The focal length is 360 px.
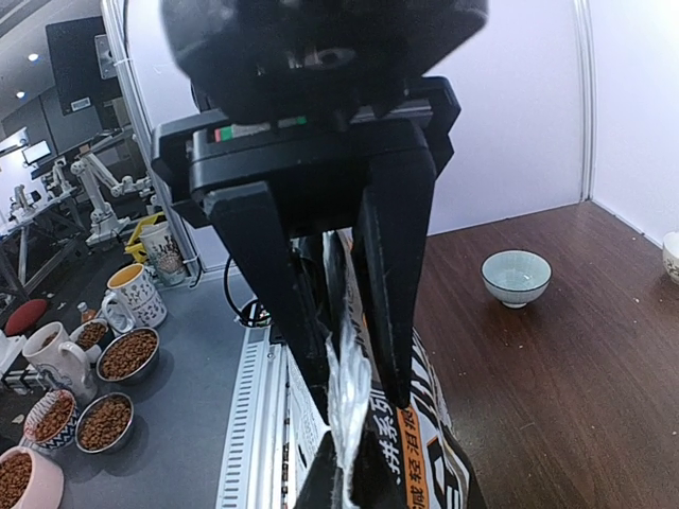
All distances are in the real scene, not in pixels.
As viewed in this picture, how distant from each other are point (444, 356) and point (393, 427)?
38.3 cm

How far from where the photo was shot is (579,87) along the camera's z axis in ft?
2.26

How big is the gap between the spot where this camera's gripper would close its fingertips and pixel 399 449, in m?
0.04

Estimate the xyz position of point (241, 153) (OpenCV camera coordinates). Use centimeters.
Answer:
(-3.0, -2.9, 9.8)

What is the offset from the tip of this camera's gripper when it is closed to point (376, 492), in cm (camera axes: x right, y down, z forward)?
(0.5, -0.6, -3.0)

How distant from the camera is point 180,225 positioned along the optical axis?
0.76 metres

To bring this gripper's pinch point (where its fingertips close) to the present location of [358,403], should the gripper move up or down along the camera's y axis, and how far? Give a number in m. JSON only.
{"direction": "up", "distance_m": 0.017}

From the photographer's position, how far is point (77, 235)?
3.51 meters

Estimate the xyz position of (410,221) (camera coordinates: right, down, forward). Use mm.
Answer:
(19, -9, 104)

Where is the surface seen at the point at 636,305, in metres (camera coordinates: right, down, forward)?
(0.469, 0.086, 0.445)

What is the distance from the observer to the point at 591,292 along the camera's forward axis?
1.653ft

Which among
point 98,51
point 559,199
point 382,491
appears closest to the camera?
point 382,491

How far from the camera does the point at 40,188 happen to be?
9.998 feet

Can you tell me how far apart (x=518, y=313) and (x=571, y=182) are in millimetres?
511

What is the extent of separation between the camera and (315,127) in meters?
0.10

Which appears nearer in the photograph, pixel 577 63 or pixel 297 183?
pixel 297 183

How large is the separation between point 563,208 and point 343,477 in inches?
34.91

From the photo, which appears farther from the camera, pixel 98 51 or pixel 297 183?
pixel 98 51

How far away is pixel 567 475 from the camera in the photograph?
279 millimetres

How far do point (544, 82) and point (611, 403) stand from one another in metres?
0.69

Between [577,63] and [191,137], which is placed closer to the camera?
[191,137]

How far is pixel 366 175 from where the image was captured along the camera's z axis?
10.8 cm

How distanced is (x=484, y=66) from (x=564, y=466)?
735 mm

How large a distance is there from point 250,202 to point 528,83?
824mm

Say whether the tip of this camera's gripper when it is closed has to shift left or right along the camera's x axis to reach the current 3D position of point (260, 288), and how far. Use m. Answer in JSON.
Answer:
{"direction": "left", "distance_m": 0.026}

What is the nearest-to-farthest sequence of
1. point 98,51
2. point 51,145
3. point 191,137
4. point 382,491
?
point 382,491, point 191,137, point 98,51, point 51,145

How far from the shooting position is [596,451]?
28.8cm
